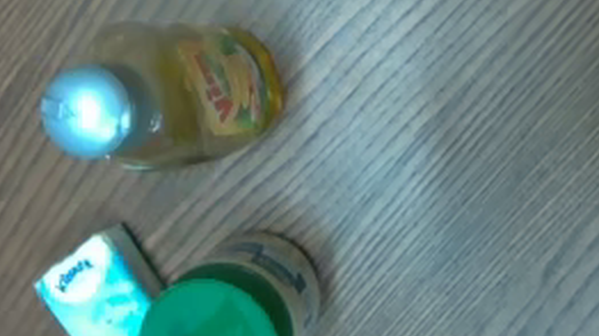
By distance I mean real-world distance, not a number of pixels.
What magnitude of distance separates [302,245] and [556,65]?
164 millimetres

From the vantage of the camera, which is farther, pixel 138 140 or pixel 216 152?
pixel 216 152

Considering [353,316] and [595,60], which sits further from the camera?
[353,316]

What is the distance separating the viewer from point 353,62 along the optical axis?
38.5 centimetres

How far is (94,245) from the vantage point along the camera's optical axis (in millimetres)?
407

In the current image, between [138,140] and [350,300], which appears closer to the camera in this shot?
[138,140]

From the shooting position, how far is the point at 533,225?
14.82 inches

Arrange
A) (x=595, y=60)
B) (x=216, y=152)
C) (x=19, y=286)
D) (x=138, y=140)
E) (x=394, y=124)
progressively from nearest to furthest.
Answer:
(x=138, y=140), (x=216, y=152), (x=595, y=60), (x=394, y=124), (x=19, y=286)

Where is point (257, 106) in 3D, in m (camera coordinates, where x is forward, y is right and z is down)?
(0.356, -0.019, -0.030)

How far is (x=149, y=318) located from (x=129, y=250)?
84 millimetres

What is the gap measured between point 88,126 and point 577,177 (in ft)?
0.796

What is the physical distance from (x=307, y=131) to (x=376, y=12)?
73 mm

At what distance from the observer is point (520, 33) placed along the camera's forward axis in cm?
36.2

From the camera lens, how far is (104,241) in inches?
15.99

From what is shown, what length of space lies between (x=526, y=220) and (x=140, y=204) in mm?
211

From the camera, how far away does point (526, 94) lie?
36.7 centimetres

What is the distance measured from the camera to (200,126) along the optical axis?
299 mm

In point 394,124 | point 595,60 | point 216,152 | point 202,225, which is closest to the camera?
point 216,152

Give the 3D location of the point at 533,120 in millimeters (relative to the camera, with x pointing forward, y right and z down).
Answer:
(368, 119, -24)

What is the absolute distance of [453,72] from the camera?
0.373m

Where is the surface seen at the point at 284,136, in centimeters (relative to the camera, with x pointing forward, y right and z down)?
(40.0, -0.7, -1.8)

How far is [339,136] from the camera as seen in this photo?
1.289 ft

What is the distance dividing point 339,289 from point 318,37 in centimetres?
13.5
